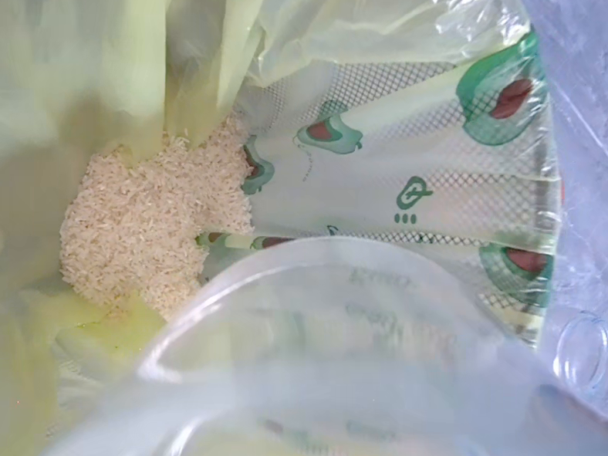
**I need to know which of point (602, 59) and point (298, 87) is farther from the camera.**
Point (602, 59).

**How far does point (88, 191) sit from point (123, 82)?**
Approximately 0.115 m.

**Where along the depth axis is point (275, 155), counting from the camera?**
Approximately 0.347 m.

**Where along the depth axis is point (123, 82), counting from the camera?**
Approximately 0.232 m.

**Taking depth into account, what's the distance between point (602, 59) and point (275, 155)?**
Approximately 0.506 m.

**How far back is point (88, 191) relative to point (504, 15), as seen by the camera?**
Approximately 0.150 m.

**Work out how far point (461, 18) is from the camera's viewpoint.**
Approximately 0.180 m.

